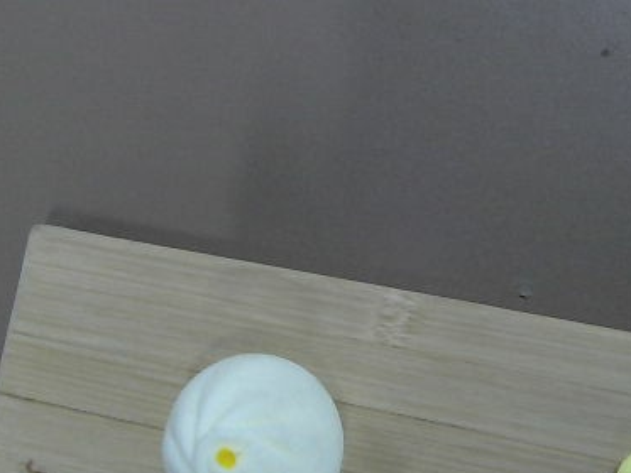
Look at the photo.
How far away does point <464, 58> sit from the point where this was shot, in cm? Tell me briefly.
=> Point <464, 58> sits 28.6 centimetres from the camera.
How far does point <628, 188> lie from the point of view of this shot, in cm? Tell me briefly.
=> Seen from the camera, point <628, 188> lies at a depth of 26.9 centimetres.
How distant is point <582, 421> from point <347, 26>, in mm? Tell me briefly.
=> The Euclidean distance from point <347, 26> to point <582, 421> measures 166 millimetres.
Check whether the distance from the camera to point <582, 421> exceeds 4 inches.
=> yes
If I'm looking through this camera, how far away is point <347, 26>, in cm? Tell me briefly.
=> The camera is separated from point <347, 26> by 29.8 centimetres.
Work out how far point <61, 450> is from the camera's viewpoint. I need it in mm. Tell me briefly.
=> From the viewpoint of this photo, point <61, 450> is 285 millimetres away.
